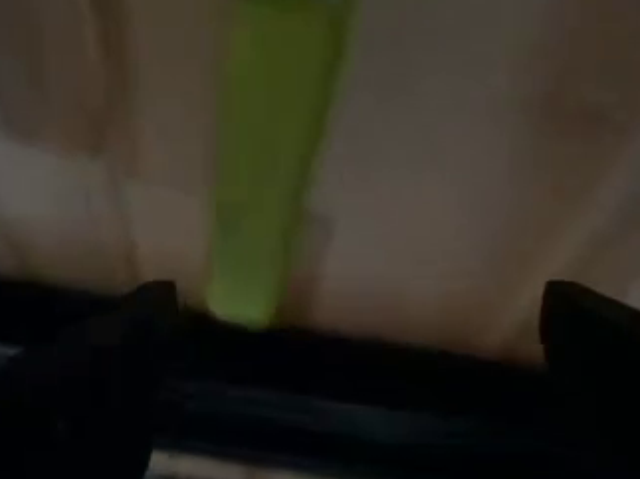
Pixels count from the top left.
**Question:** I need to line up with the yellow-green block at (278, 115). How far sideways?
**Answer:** 1.5 centimeters to the left

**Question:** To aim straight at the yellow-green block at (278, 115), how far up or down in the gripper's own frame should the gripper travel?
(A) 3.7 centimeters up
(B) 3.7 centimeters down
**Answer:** A

